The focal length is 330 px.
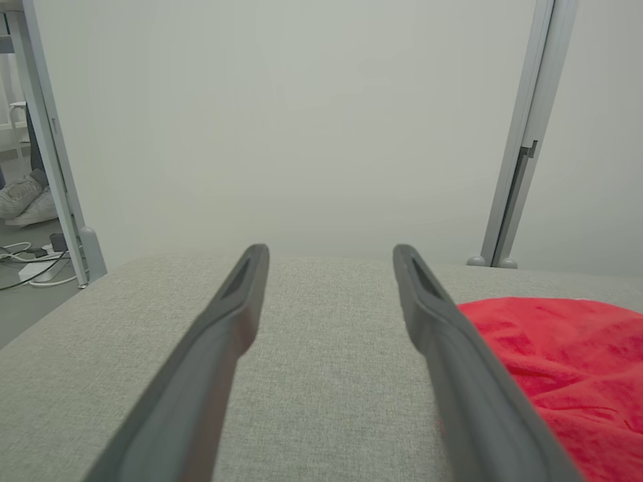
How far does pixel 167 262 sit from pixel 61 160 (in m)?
0.581

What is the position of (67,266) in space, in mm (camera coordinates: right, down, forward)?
(-934, 92, 1238)

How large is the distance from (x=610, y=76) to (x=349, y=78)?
47.9 centimetres

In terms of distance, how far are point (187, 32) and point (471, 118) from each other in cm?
58.2

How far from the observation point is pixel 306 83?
641 millimetres

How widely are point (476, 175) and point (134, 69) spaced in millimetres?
746

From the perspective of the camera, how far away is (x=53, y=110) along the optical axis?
0.763 meters

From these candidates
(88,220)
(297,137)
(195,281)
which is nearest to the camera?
(195,281)

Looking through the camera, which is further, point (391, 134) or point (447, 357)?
point (391, 134)

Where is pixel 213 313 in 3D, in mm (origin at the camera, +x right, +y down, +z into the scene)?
(-25, 17, 78)

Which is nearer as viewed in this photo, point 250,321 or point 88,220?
point 250,321

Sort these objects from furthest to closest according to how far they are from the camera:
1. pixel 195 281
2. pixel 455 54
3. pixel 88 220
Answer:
pixel 88 220, pixel 455 54, pixel 195 281

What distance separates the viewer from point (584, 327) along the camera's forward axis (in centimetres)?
26.9

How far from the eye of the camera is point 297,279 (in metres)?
0.415

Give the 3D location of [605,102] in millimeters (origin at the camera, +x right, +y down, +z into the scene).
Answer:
(532, -261, 564)

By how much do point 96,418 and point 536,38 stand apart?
2.593 feet

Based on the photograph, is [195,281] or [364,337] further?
[195,281]

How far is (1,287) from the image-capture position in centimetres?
112.8

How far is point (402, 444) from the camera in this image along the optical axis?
0.712 feet

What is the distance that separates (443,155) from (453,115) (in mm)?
80

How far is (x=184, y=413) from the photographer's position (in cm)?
5.9

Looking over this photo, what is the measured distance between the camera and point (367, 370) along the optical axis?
0.896ft

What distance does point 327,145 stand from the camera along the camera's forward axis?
0.688 meters
